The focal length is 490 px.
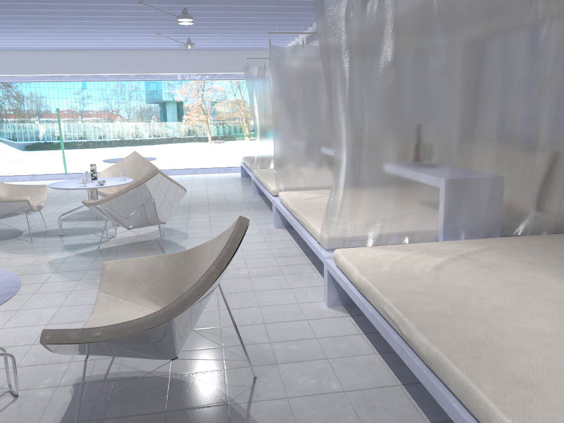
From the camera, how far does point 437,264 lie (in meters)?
2.46

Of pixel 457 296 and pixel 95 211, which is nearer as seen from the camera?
pixel 457 296

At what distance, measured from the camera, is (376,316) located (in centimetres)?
214

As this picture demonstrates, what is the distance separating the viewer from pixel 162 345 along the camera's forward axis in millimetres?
1831

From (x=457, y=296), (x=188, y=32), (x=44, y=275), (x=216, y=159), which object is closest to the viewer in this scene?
(x=457, y=296)

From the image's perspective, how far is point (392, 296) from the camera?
2107 mm

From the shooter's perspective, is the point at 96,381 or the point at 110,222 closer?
the point at 96,381

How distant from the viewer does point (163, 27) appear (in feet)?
24.1

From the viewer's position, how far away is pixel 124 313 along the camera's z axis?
226 cm

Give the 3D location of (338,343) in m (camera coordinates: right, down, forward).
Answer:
(0.29, 0.69, 2.54)

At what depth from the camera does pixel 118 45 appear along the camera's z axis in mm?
8893

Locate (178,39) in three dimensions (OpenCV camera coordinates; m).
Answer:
(-1.77, -2.95, 8.38)

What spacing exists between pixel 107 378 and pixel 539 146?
2.87m

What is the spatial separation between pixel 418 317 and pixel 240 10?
529 centimetres

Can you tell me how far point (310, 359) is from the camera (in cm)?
238

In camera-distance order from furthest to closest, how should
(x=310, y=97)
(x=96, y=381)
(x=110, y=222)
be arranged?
(x=110, y=222) > (x=310, y=97) > (x=96, y=381)

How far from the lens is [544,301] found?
2.00 metres

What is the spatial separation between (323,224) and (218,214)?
3.09 metres

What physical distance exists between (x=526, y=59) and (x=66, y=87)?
10.2 metres

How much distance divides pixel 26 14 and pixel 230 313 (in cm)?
570

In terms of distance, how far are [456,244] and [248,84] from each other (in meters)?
4.90

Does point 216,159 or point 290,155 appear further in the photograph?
point 216,159

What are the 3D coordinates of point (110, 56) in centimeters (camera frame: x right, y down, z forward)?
(-324, -294, 926)
